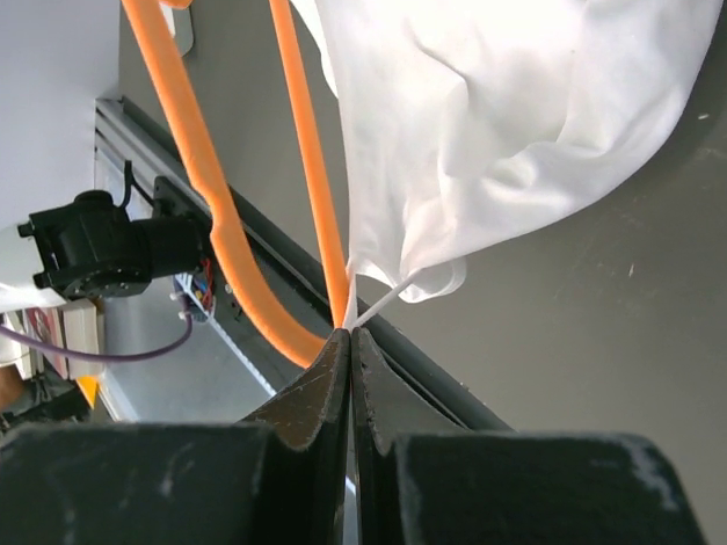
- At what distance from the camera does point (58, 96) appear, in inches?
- 23.7 in
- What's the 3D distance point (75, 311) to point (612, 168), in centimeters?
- 79.5 cm
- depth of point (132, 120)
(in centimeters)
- 58.9 cm
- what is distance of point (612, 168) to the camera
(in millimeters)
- 195 mm
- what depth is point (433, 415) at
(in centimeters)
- 8.0 cm
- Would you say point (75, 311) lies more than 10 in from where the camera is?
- Yes
